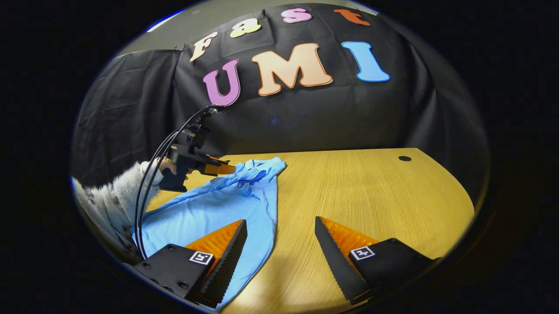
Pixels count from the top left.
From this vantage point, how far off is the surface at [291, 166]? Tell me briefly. Close to 51.1 cm.
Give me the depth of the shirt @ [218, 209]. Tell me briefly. Its depth is about 30.9 cm.
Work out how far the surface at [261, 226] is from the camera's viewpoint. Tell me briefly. It's about 24.2 cm away.
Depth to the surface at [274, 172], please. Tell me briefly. 45.0 cm from the camera.
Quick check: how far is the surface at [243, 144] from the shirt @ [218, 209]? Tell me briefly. Roughly 53.5 cm.
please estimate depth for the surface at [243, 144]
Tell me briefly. I'd say 78.1 cm.
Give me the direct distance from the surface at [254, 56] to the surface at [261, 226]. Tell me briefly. ~81.5 cm
